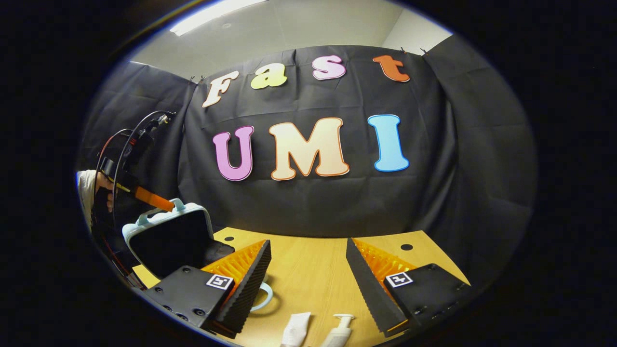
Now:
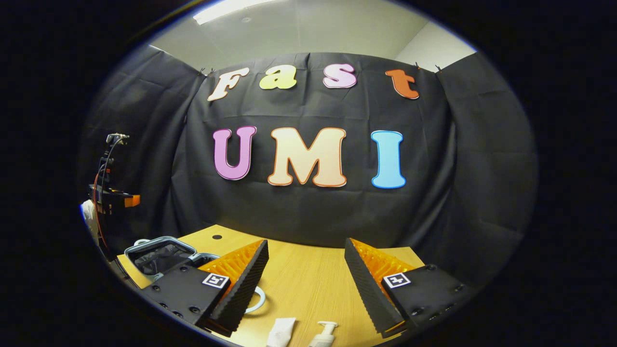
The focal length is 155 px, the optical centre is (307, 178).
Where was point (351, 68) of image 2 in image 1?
[338, 59]
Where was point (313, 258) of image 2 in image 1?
[325, 249]
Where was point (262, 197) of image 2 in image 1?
[268, 194]
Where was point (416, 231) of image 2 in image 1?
[427, 213]
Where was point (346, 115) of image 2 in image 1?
[341, 104]
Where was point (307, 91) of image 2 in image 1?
[298, 85]
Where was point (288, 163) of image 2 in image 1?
[289, 157]
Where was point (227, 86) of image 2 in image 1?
[220, 91]
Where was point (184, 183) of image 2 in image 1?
[191, 190]
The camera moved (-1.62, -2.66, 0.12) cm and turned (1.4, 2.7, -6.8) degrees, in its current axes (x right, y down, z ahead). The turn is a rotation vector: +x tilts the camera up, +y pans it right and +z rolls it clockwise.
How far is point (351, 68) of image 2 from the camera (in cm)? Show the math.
Same point in image 1: (338, 59)
Lens distortion: too large to triangulate
Estimated depth ~ 72.3 cm
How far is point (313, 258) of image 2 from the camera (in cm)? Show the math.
Same point in image 1: (325, 249)
Lens distortion: too large to triangulate
Estimated depth ~ 59.0 cm
